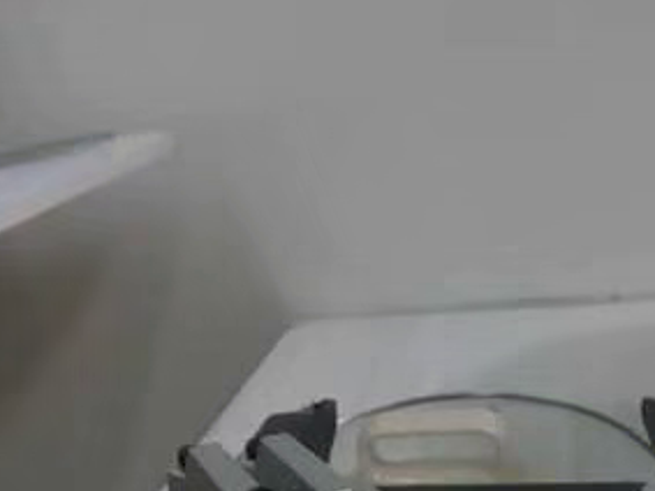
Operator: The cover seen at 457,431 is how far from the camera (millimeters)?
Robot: approximately 415 millimeters
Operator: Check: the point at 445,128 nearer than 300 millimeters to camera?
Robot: no
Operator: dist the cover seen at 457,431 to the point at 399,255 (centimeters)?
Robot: approximately 34.3 centimeters
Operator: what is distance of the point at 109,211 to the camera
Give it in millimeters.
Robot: approximately 812 millimeters
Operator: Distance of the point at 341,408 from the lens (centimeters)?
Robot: approximately 59.8 centimeters
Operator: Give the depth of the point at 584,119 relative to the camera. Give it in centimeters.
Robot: approximately 65.6 centimeters
